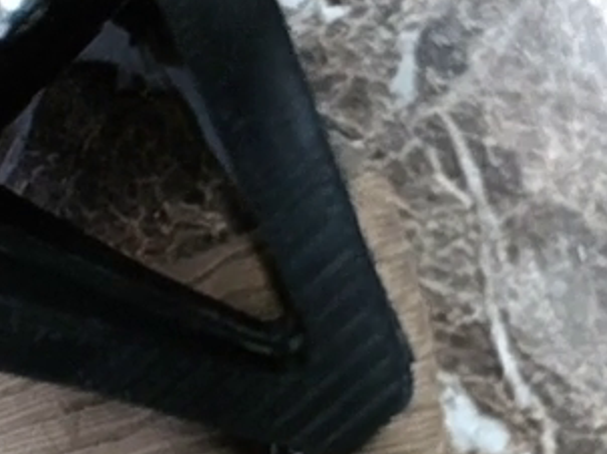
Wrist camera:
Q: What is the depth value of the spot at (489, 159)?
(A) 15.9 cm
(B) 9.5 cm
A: (B) 9.5 cm
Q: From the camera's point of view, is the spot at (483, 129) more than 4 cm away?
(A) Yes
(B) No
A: (A) Yes
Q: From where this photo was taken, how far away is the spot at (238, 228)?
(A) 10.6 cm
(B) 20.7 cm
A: (A) 10.6 cm
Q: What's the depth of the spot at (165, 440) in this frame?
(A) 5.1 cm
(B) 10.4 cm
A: (B) 10.4 cm
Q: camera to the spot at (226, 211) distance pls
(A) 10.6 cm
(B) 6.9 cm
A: (A) 10.6 cm
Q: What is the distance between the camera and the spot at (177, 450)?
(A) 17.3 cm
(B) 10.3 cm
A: (B) 10.3 cm
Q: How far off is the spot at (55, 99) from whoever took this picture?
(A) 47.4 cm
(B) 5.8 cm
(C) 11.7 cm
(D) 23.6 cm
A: (C) 11.7 cm
